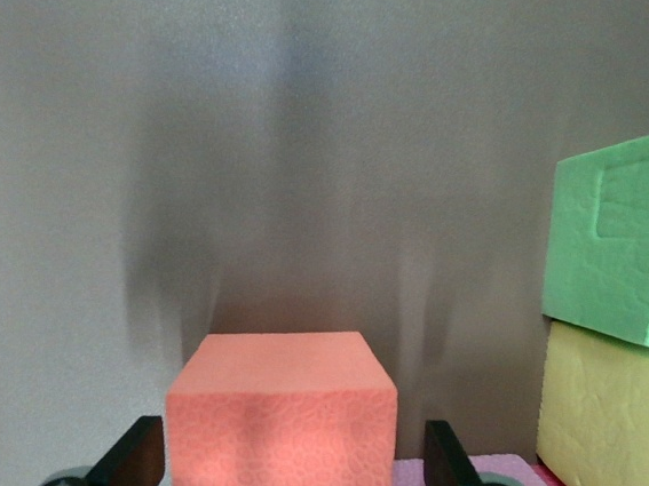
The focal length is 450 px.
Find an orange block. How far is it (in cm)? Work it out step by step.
Pixel: (282, 419)
Edges: (168, 439), (394, 439)
Size in pixels = 394 - 168 = 226 px
Physical size ≈ 5.8 cm
Distance from the camera = focal length * physical size / size in pixels = 450 * 5.8 / 226 = 11.5 cm
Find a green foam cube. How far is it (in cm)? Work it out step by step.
Pixel: (615, 260)
Edges: (614, 146), (614, 335)
Size in pixels = 335 - 146 = 189 px
Physical size ≈ 5.9 cm
Distance from the camera = focal length * physical size / size in pixels = 450 * 5.9 / 189 = 14.0 cm
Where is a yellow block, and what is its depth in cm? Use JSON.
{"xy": [612, 407], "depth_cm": 14.0}
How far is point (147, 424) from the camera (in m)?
0.141
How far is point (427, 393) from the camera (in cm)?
17.9
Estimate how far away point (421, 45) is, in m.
0.161
